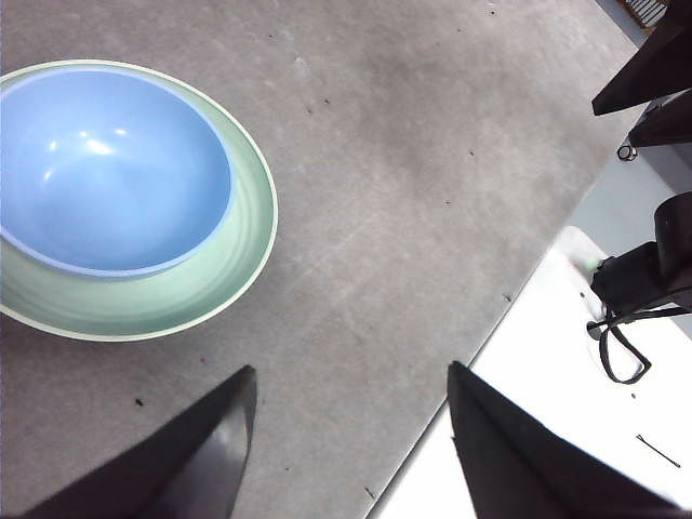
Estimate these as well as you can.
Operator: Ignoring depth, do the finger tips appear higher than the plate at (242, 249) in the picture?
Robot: No.
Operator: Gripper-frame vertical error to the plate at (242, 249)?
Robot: 3.5cm down.
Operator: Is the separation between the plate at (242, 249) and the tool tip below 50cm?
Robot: Yes.
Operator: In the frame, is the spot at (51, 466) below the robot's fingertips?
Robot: Yes.
